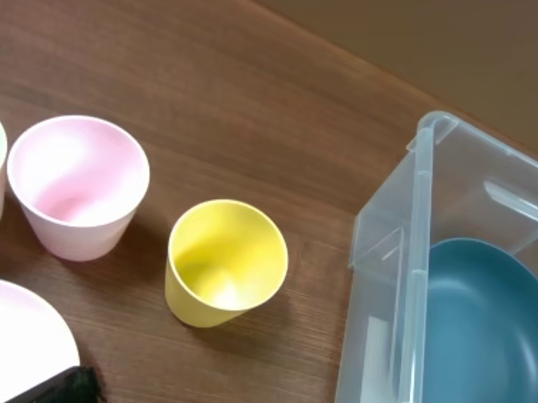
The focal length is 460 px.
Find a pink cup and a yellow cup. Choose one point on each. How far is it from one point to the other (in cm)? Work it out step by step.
Pink cup: at (80, 174), depth ≈ 32.7 cm
Yellow cup: at (228, 247), depth ≈ 34.7 cm
Gap in the image plane ≈ 11.4 cm
Depth gap = 34.7 − 32.7 = 2.0 cm
Distance = √(gap in the image plane² + depth gap²) = √(11.4² + 2.0²) = 11.6 cm
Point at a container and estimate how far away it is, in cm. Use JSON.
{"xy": [466, 190], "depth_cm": 41.5}
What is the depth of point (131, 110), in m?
0.404
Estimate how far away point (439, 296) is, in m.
0.432
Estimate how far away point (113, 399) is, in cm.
30.1
